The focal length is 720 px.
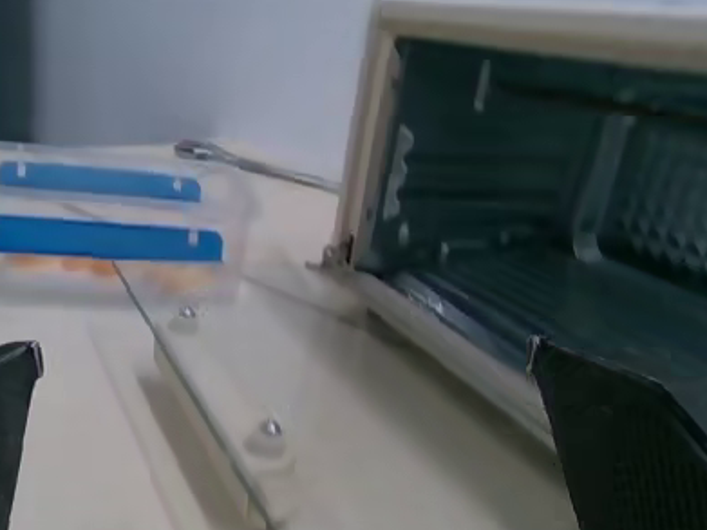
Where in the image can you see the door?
(304, 427)

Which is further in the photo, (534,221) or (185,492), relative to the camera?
(534,221)

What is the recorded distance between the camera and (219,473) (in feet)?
0.921

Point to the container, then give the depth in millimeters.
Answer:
(85, 219), 393 millimeters

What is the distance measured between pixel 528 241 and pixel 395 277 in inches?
4.76

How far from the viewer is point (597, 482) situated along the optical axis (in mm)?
88

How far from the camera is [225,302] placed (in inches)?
17.94

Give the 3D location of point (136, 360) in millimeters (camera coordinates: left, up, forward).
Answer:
(115, -51, 367)

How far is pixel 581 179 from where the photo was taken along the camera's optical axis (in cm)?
52.7

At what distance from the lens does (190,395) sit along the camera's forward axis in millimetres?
314

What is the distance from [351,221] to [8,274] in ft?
0.754

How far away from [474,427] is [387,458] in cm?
5.6

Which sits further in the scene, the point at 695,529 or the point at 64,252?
the point at 64,252

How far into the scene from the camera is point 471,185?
1.574 ft

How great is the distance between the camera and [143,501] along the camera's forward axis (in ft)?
0.847

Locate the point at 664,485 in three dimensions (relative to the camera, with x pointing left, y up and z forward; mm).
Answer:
(-31, -22, 75)

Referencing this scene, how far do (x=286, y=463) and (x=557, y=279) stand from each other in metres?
0.264

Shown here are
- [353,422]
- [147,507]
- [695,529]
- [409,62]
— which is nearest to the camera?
[695,529]

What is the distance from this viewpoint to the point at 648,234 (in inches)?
20.34
